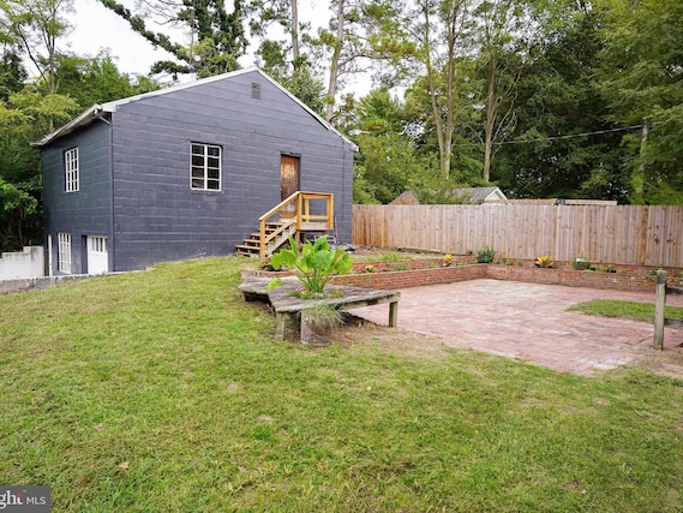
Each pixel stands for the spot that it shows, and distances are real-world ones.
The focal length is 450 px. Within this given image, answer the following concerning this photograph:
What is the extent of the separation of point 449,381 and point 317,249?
2469mm

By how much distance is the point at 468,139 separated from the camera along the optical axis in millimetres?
31678

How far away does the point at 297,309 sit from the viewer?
4922mm

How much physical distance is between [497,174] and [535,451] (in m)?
31.6

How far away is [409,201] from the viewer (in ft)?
88.6

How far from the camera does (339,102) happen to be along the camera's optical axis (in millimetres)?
23492

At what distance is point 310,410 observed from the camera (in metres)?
3.30

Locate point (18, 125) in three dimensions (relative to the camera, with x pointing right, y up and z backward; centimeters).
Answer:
(-1098, 446, -1574)

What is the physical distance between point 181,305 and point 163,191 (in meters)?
5.66

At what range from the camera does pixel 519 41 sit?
28111 millimetres

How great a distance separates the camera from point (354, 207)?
17664 mm

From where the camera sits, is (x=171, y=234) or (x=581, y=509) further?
(x=171, y=234)

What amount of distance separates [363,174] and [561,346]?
2114 cm

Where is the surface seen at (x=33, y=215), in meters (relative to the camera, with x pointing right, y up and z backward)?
(-11.00, 1.46, -16.49)

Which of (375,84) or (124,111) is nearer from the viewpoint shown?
(124,111)

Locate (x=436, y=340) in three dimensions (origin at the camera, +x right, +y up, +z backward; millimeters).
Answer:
(1130, -998, -5382)

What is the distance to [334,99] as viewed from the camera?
67.6ft

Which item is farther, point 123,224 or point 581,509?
point 123,224

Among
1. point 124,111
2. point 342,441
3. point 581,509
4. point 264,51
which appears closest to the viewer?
point 581,509

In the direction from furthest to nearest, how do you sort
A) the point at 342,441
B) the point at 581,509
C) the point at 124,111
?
the point at 124,111
the point at 342,441
the point at 581,509

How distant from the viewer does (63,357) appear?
4.37 metres

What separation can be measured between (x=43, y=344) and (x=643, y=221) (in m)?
12.5

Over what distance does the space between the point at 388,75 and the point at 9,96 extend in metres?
18.3
